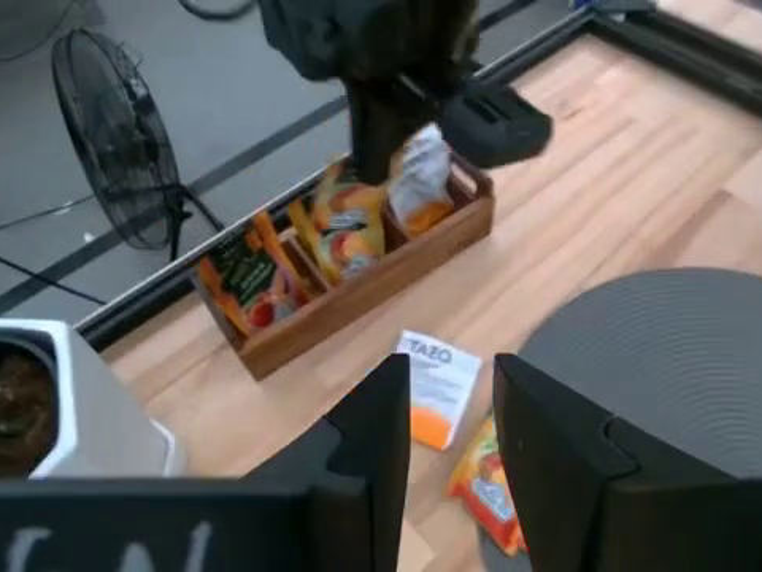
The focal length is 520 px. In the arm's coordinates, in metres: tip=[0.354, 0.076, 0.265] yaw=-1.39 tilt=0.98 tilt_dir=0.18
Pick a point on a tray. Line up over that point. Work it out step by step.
Tray: pixel (370, 304)
Spot straight below the gripper: (420, 570)
Error right in the image ≈ -0.039 m
Error up in the image ≈ 0.193 m
Image right, in the arm's axes = (cos(yaw), sin(yaw)) = (cos(-1.39), sin(-1.39)) = (0.180, -0.984)
Image up, in the arm's axes = (-sin(yaw), cos(yaw)) = (0.984, 0.180)
Move = error right × image right + error up × image up = -0.039 × (0.180, -0.984) + 0.193 × (0.984, 0.180) = (0.183, 0.073) m
Goal = tip + move = (0.354, 0.076) + (0.183, 0.073) = (0.537, 0.149) m
Length of the move = √(0.183² + 0.073²) = 0.197 m
Lined up to begin with (within 0.02 m)? 0.197 ≥ 0.02, so no
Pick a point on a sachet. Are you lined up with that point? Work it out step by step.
Sachet: pixel (423, 167)
Spot straight below the gripper: (420, 570)
Error right in the image ≈ 0.003 m
Error up in the image ≈ 0.285 m
Image right, in the arm's axes = (cos(yaw), sin(yaw)) = (cos(-1.39), sin(-1.39)) = (0.180, -0.984)
Image up, in the arm's axes = (-sin(yaw), cos(yaw)) = (0.984, 0.180)
Move = error right × image right + error up × image up = 0.003 × (0.180, -0.984) + 0.285 × (0.984, 0.180) = (0.281, 0.048) m
Goal = tip + move = (0.354, 0.076) + (0.281, 0.048) = (0.635, 0.124) m
Length of the move = √(0.281² + 0.048²) = 0.285 m
Lined up (within 0.02 m)? 0.285 ≥ 0.02, so no
